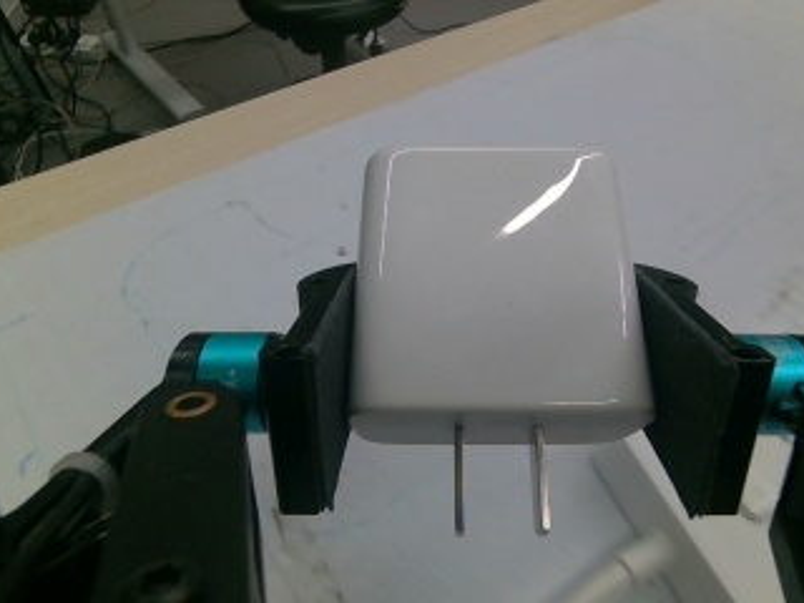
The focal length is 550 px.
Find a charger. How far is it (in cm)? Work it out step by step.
Location: (498, 347)
Endpoints: (355, 340), (641, 340)
Size in the image = 641 - 355 = 286 px
Physical size ≈ 4.8 cm
Depth = focal length * physical size / size in the image = 550 * 4.8 / 286 = 9.2 cm
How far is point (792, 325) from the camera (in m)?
0.26
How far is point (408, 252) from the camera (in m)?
0.10
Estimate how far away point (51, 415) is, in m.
0.21
